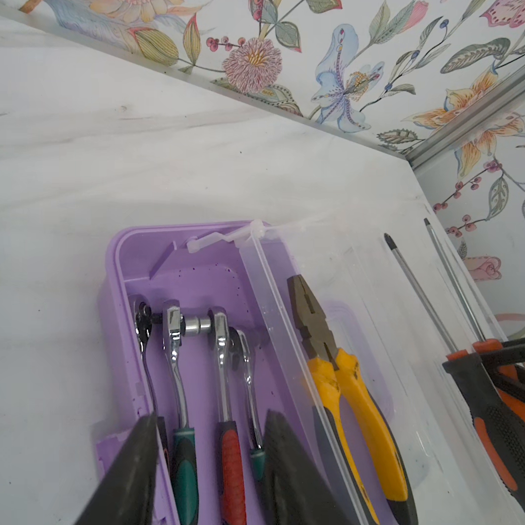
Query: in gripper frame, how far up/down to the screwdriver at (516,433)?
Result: 114 mm down
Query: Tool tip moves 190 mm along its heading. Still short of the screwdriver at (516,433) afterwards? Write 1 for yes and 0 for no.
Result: 0
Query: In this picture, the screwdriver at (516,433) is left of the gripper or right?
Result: right
